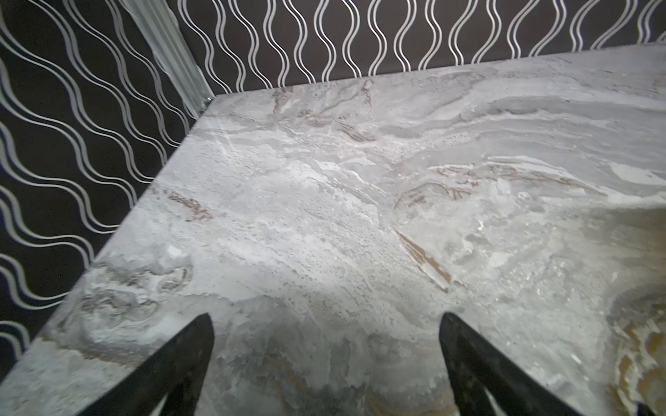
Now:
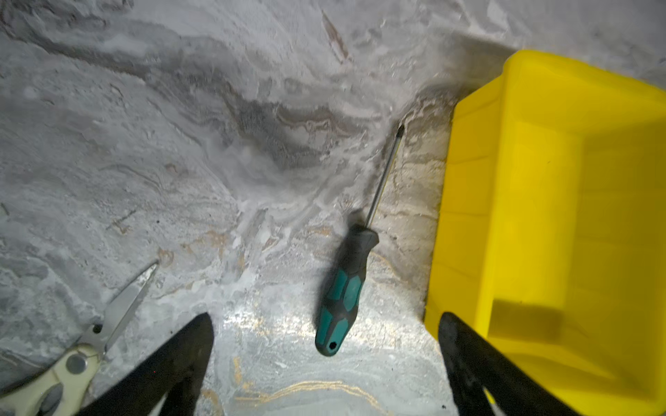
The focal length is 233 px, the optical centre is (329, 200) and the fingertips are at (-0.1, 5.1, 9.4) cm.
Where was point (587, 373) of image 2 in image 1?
out of view
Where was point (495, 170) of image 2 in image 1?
out of view
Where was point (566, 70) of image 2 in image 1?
out of view
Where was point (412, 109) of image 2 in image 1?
[623, 353]
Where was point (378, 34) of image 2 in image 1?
[481, 239]
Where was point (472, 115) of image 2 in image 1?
out of view
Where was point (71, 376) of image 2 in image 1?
out of view
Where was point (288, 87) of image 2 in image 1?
[375, 350]
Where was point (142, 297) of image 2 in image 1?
out of view
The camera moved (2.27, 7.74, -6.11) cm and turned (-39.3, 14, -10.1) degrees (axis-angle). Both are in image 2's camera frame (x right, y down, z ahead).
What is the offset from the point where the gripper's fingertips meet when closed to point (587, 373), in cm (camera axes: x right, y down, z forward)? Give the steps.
Same point in image 1: out of view, so can't triangulate
Depth ≈ 20.5 cm
Right of the camera ≈ 22.7 cm
Down from the camera ≈ 14.3 cm
From the fingertips = (right, down, depth) − fingertips = (22.7, 14.3, 20.5) − (-0.1, 5.1, 9.4) = (22.8, 9.2, 11.1) cm
If I closed now, would that point be between the fingertips? no
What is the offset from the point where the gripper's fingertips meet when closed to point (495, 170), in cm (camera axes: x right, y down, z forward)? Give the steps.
Same point in image 1: out of view, so can't triangulate
Depth ≈ 16.9 cm
Right of the camera ≈ 12.0 cm
Down from the camera ≈ -2.0 cm
From the fingertips = (right, down, depth) − fingertips = (12.0, -2.0, 16.9) − (-0.1, 5.1, 9.4) = (12.1, -7.1, 7.5) cm
If I closed now, would that point be between the fingertips? no
